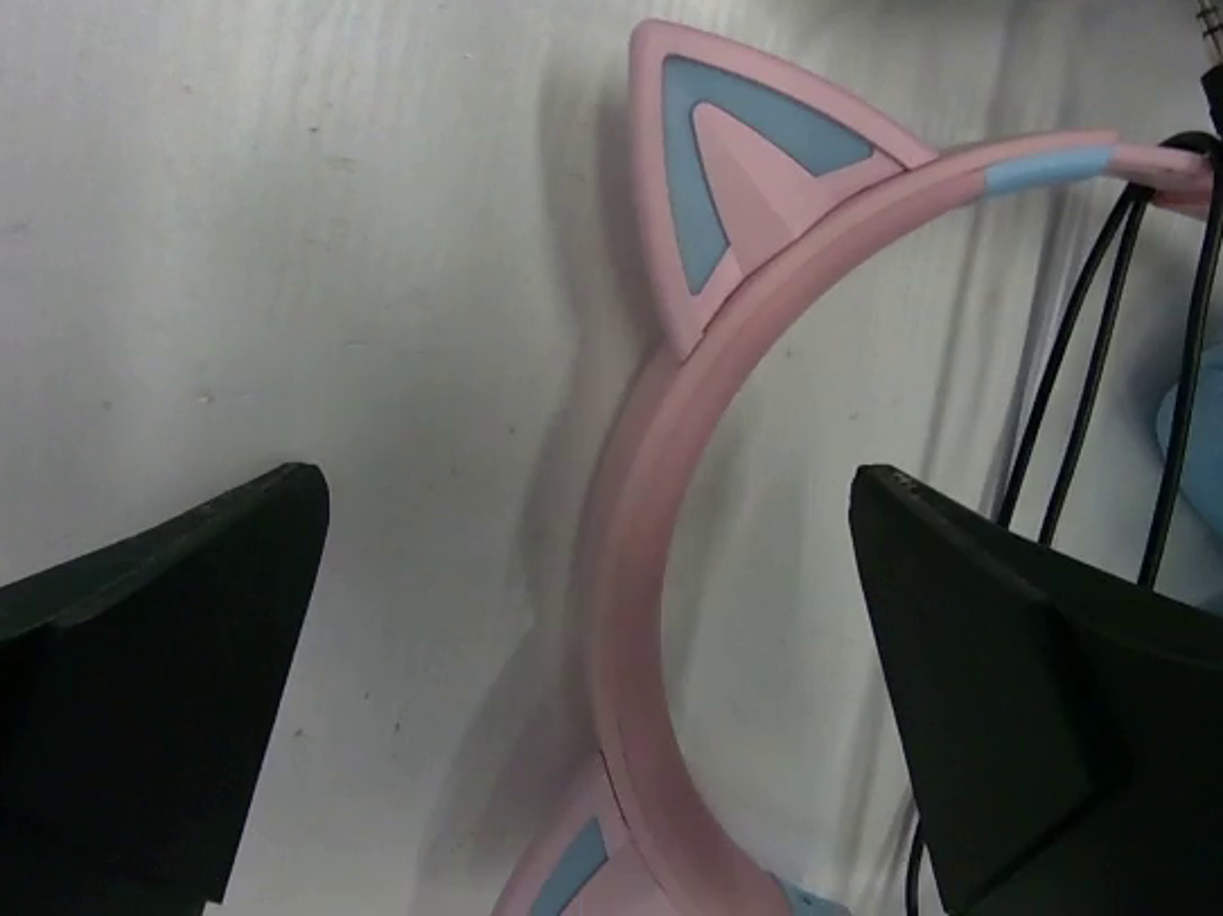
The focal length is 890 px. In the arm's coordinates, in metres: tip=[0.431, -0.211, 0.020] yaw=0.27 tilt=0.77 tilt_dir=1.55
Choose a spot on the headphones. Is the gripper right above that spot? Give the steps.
Headphones: at (777, 181)
Where the gripper would land: (582, 479)
Gap right in the image ~ 0.027 m
Gap up in the image ~ 0.049 m
Image right, in the arm's axes = (cos(yaw), sin(yaw)) = (cos(0.27), sin(0.27)) = (0.964, 0.267)
Image up, in the arm's axes = (-sin(yaw), cos(yaw)) = (-0.267, 0.964)
Move = gap right * image right + gap up * image up = 0.027 * (0.964, 0.267) + 0.049 * (-0.267, 0.964) = (0.013, 0.054) m
Target = tip + move = (0.431, -0.211) + (0.013, 0.054) = (0.444, -0.157) m
Length of the move = sqrt(0.013**2 + 0.054**2) = 0.056 m
Lined up (within 0.02 m)? 0.056 >= 0.02, so no
